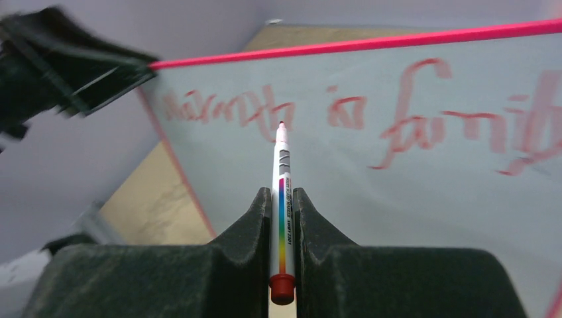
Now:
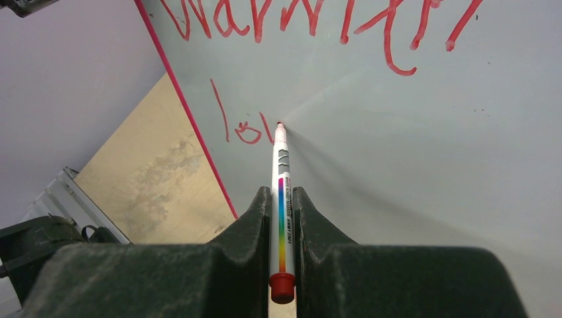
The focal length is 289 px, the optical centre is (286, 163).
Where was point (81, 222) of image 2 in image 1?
[102, 244]
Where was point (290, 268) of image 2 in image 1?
moved
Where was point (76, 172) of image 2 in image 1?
[101, 205]
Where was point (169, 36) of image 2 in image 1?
[163, 118]
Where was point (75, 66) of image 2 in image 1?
[105, 124]
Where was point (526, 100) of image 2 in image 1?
[328, 156]
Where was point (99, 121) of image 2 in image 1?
[120, 164]
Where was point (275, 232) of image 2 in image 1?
moved
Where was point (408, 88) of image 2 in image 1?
hidden
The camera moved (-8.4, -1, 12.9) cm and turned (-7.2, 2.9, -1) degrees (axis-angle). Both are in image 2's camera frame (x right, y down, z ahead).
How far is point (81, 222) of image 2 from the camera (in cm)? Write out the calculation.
In image 1: (102, 244)
Lens distortion: small
With the camera's turn undone = (102, 244) rotated by (7.2, -2.9, 1) degrees = (85, 205)
Shift in y = 205 - 222 = -17 px
Pixels from centre = 205 - 163 = 42 px
Depth = (focal length * move down - pixels from centre * move ahead) / shift = (289 * (-1) - 42 * 12.9) / (-17) = (-289 - 541.8) / (-17) = -830.8 / (-17) = 48.9 cm
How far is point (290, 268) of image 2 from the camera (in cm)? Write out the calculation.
In image 1: it moved, so can't triangulate
Depth: about 10.3 cm
